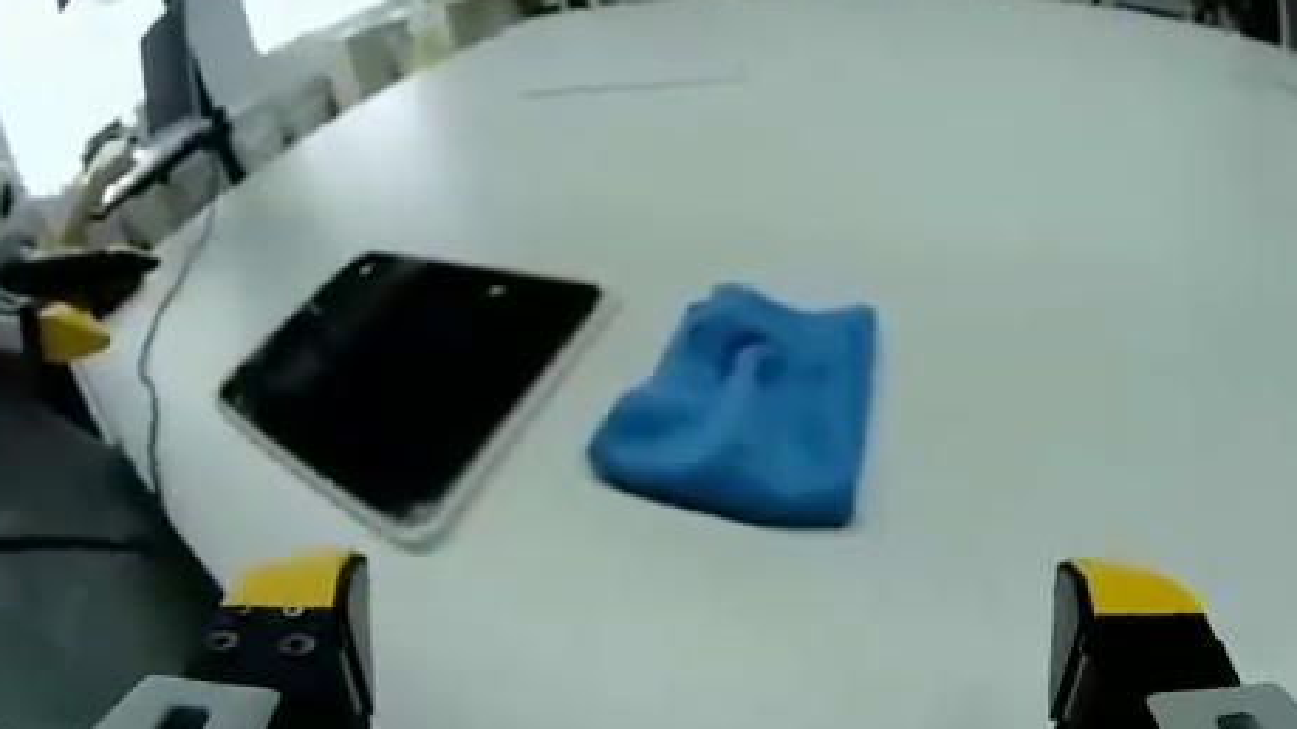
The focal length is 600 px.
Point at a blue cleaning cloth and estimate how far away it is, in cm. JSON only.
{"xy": [744, 428], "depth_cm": 20.6}
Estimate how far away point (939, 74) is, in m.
0.511
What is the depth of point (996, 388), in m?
0.214
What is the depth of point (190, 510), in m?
0.223
